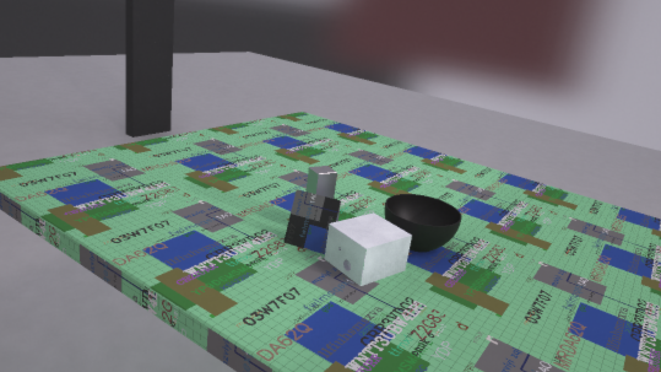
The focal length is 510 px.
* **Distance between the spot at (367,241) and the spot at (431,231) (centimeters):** 9.5 centimetres
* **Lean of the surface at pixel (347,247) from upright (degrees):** 0°
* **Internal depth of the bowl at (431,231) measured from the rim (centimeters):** 4.6 centimetres
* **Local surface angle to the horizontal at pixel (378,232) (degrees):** 0°
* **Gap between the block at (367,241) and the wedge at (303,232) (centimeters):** 0.5 centimetres
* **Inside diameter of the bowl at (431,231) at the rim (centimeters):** 9.5 centimetres
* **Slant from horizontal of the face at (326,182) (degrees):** 90°
